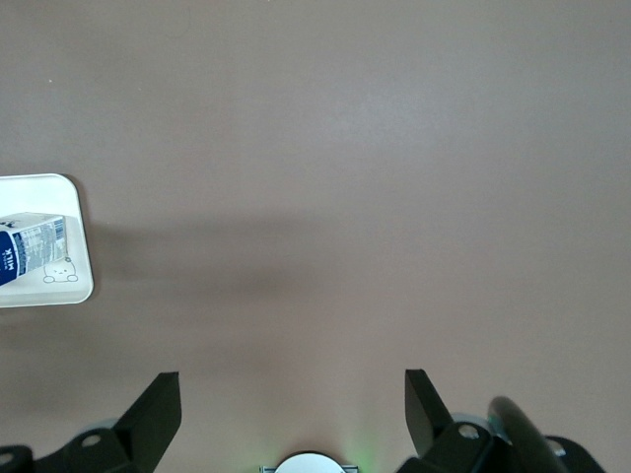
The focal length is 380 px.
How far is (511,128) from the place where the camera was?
0.591m

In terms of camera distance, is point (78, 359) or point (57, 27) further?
point (78, 359)

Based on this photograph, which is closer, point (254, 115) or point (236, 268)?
point (254, 115)

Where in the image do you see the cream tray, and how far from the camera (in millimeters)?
(49, 296), 644 millimeters

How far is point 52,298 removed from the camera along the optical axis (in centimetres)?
64.4

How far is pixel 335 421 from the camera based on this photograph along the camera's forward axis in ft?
2.288

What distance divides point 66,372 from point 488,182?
2.630ft

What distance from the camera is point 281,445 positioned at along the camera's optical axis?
27.91 inches

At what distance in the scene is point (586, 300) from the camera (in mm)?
647

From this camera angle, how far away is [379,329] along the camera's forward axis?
66.0cm

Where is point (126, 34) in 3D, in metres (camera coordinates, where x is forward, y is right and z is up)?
(0.568, -0.288, 0.306)

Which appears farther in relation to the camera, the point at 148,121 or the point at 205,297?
the point at 205,297

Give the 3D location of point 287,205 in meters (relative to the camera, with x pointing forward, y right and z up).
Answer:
(0.618, -0.049, 0.053)

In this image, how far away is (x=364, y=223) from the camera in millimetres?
623

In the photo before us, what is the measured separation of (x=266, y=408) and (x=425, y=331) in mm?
319

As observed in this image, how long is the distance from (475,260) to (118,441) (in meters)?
0.618

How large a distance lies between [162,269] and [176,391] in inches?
21.09

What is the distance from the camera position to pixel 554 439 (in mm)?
100
